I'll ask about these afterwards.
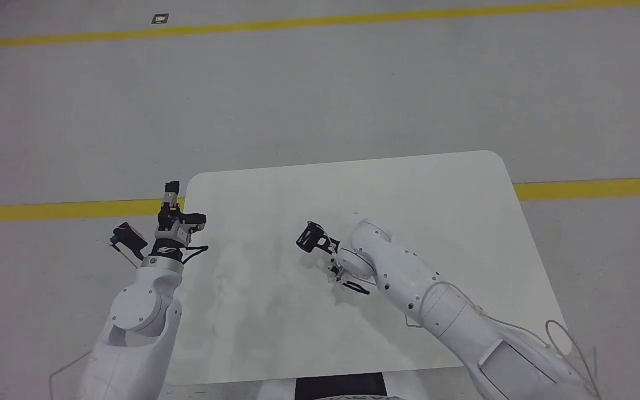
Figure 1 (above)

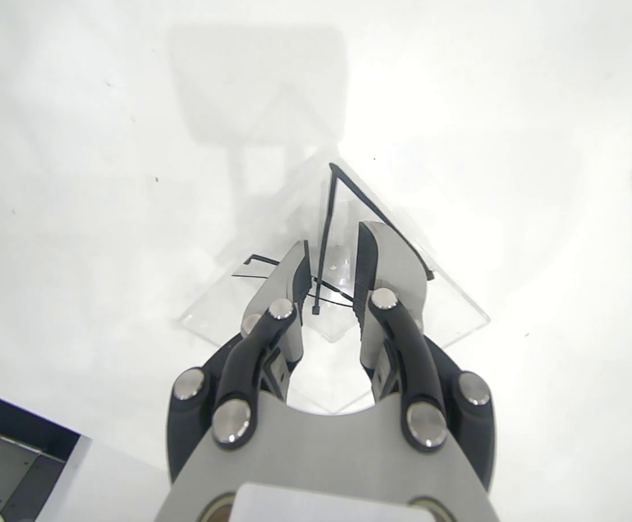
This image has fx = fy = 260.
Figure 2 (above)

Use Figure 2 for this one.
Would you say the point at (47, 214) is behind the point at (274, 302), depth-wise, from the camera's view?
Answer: yes
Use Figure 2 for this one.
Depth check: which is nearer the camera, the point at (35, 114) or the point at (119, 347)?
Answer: point at (35, 114)
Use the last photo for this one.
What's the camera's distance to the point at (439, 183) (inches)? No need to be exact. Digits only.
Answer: 5
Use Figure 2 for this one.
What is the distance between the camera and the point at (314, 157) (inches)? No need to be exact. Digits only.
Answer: 4
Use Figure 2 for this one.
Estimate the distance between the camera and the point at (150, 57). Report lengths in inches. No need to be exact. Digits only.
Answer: 4
